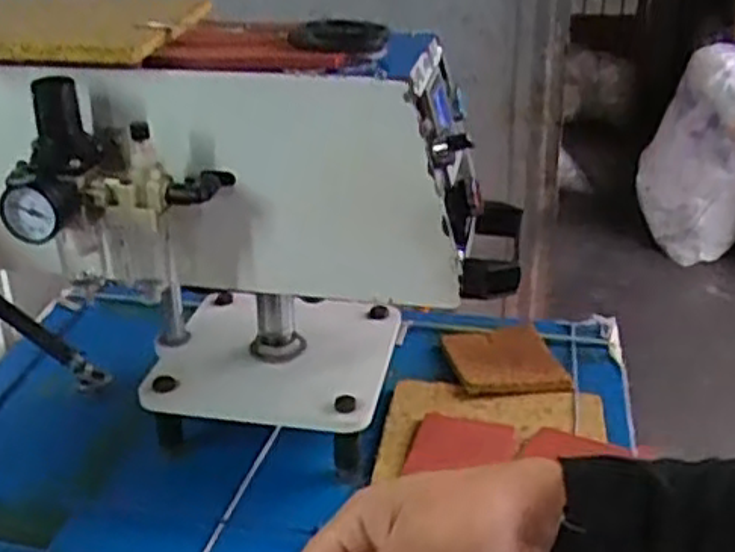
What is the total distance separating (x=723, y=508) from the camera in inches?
16.87

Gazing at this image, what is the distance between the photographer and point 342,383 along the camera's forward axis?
69.0cm

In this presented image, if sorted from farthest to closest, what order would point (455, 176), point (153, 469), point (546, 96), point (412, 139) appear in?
point (546, 96) > point (153, 469) > point (455, 176) > point (412, 139)

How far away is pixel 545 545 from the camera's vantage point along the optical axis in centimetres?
43.1

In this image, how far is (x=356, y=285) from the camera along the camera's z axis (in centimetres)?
61.8

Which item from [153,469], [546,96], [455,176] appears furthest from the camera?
[546,96]

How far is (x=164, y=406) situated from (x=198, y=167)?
0.654 feet

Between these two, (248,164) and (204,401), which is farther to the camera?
(204,401)

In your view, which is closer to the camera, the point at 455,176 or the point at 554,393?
the point at 455,176

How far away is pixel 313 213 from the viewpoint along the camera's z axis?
1.963 ft

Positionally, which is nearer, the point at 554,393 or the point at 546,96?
the point at 554,393

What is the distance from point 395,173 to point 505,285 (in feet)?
0.39

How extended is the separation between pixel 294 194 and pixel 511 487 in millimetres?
268

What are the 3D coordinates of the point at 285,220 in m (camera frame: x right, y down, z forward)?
(-0.058, -0.039, 0.607)

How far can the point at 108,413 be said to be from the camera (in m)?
0.78

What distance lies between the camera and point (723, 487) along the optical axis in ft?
1.41

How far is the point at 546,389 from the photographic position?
2.592ft

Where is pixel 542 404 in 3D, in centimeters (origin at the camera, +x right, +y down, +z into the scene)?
(15.5, 11.4, 77.5)

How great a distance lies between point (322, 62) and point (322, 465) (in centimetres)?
31.8

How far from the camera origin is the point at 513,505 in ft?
1.34

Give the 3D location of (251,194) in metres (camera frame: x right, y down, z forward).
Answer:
(-0.081, -0.057, 0.604)

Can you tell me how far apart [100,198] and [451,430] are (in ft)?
1.16

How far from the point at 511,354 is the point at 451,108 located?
27.4cm
